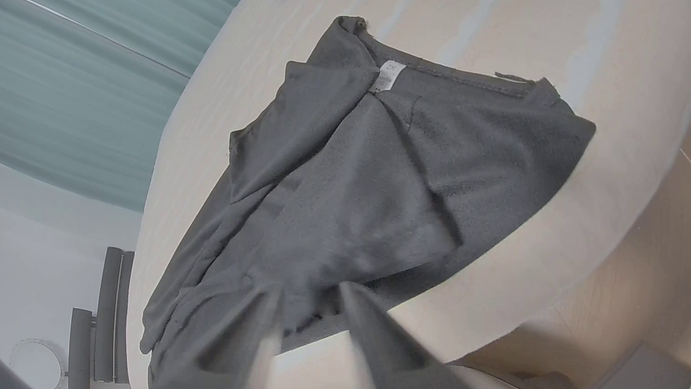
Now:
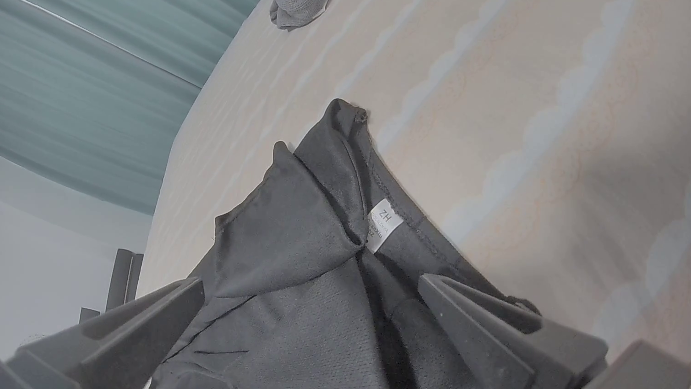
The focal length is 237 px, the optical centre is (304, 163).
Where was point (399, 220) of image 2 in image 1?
[402, 66]
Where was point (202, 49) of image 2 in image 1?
[192, 40]
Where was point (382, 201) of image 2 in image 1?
[386, 62]
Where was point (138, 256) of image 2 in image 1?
[129, 253]
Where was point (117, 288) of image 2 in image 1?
[108, 288]
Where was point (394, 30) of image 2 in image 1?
out of view
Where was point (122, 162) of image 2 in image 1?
[111, 158]
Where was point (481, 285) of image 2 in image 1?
[473, 79]
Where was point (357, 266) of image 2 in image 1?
[375, 98]
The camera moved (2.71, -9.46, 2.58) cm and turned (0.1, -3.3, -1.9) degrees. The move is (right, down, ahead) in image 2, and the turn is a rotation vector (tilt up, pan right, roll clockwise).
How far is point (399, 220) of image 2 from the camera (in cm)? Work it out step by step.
Same point in image 1: (402, 66)
Lens distortion: too large to triangulate
Estimated depth ~ 12.0 cm
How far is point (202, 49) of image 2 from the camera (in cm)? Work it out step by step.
Same point in image 1: (192, 40)
Lens distortion: too large to triangulate
Estimated depth ~ 140.9 cm
